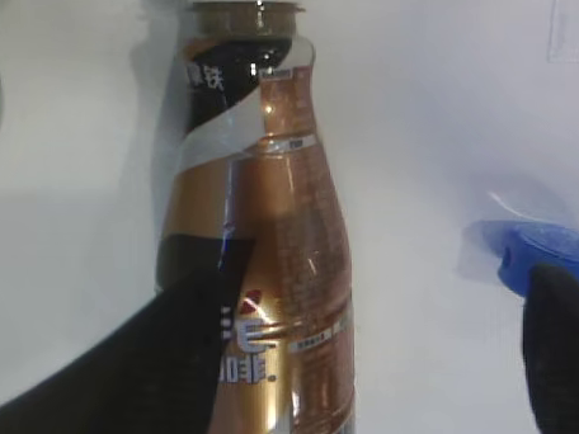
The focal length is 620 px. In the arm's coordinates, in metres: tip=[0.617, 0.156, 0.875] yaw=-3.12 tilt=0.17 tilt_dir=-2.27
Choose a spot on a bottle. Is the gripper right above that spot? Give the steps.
Bottle: at (267, 203)
Spot straight below the gripper: (339, 166)
Gap right in the image ≈ -0.023 m
Gap up in the image ≈ 0.004 m
Image right, in the arm's axes = (cos(yaw), sin(yaw)) = (cos(-3.12), sin(-3.12)) = (-1.000, -0.022)
Image up, in the arm's axes = (-sin(yaw), cos(yaw)) = (0.022, -1.000)
Move = gap right × image right + gap up × image up = -0.023 × (-1.000, -0.022) + 0.004 × (0.022, -1.000) = (0.023, -0.003) m
Target = tip + move = (0.617, 0.156) + (0.023, -0.003) = (0.640, 0.153) m
Distance to move = √(0.023² + (-0.003)²) = 0.023 m
Lined up (within 0.02 m)? 0.023 ≥ 0.02, so no
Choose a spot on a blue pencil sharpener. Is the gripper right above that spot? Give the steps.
Blue pencil sharpener: at (565, 254)
Spot straight below the gripper: (339, 166)
Gap right in the image ≈ 0.073 m
Gap up in the image ≈ -0.024 m
Image right, in the arm's axes = (cos(yaw), sin(yaw)) = (cos(-3.12), sin(-3.12)) = (-1.000, -0.022)
Image up, in the arm's axes = (-sin(yaw), cos(yaw)) = (0.022, -1.000)
Move = gap right × image right + gap up × image up = 0.073 × (-1.000, -0.022) + (-0.024) × (0.022, -1.000) = (-0.074, 0.022) m
Target = tip + move = (0.617, 0.156) + (-0.074, 0.022) = (0.543, 0.178) m
Distance to move = √((-0.074)² + 0.022²) = 0.077 m
Lined up (within 0.02 m)? 0.077 ≥ 0.02, so no
